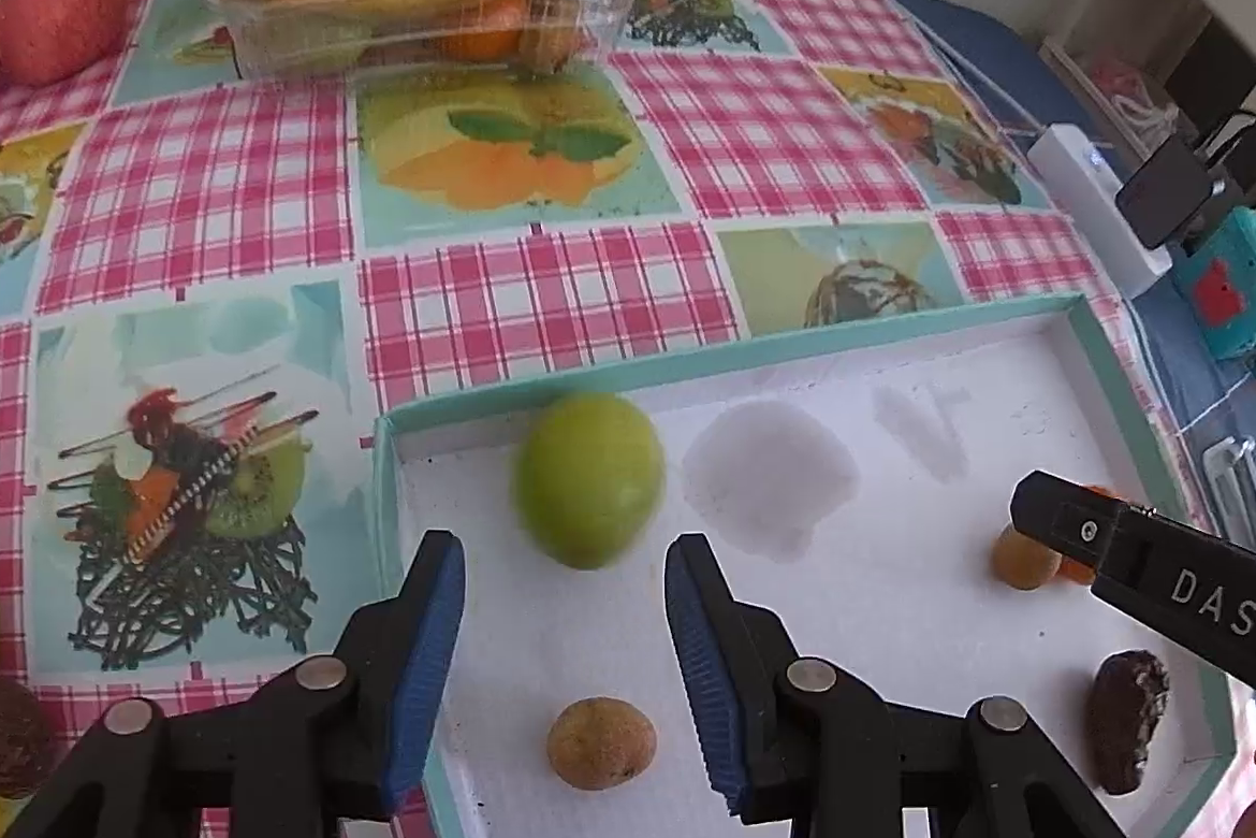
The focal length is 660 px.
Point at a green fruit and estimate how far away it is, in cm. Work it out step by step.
Location: (590, 464)
Edge pixels: (542, 545), (634, 406)
Apparent span = √((634 - 542)² + (545 - 406)²) = 167 px
Physical span ≈ 3.9 cm
Distance from the camera = focal length × physical span / apparent span = 660 × 3.9 / 167 = 15.4 cm
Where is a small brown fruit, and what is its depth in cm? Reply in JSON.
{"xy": [602, 740], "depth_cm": 13.3}
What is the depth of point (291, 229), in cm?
20.4
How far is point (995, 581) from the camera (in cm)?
18.1
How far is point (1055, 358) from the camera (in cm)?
23.4
